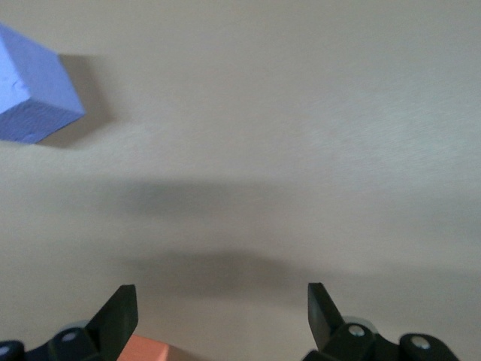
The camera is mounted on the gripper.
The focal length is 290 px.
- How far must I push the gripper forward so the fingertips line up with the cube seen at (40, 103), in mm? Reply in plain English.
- The forward offset of the cube seen at (40, 103) from the gripper's fingertips along the approach axis is 63 mm.
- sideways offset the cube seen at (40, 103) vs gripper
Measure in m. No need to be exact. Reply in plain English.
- To be in line with the cube seen at (40, 103), the fingertips should slide 0.14 m left.
